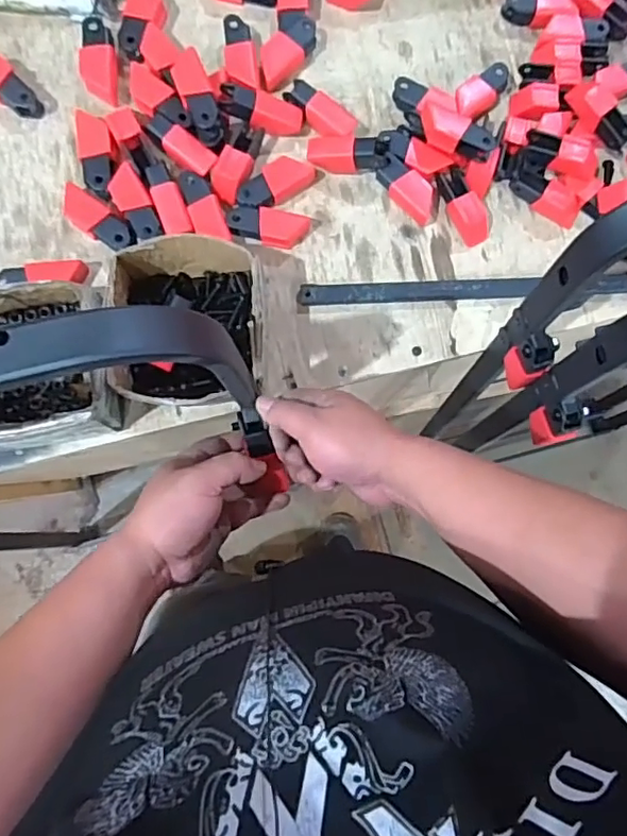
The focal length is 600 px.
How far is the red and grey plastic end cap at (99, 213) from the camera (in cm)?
64.5
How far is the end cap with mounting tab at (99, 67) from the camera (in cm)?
64.2
